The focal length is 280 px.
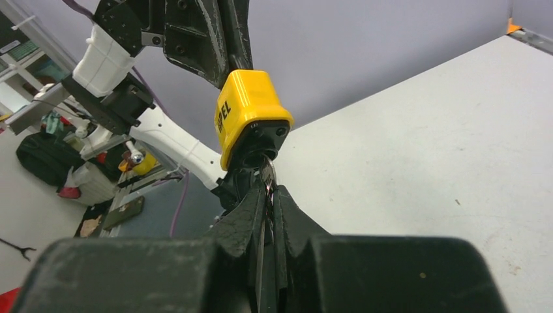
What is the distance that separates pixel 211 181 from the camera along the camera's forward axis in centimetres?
56.8

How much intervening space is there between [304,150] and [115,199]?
71.3 cm

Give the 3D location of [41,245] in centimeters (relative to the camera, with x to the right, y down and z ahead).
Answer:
(-177.3, 68.1, 212.8)

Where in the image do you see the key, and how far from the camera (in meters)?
(267, 172), 0.149 meters

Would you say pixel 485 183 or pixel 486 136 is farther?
pixel 486 136

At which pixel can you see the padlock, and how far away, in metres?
(248, 111), 0.126 metres

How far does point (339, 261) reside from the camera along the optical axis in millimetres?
32

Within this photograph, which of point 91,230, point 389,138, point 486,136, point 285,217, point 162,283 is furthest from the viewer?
point 91,230

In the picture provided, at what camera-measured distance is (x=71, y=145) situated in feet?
7.11

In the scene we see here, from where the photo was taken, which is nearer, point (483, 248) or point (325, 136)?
point (483, 248)

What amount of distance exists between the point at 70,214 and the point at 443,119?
2.88m

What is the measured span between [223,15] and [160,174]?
2.918 feet

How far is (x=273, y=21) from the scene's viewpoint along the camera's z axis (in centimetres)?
67.1

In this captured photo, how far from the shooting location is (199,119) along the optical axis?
2.704 feet

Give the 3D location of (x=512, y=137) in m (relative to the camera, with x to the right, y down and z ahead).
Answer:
(0.449, -0.034, 0.527)

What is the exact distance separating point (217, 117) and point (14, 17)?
0.71m

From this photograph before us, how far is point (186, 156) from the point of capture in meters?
0.55

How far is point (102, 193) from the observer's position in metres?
2.49

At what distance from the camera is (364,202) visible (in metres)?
0.57
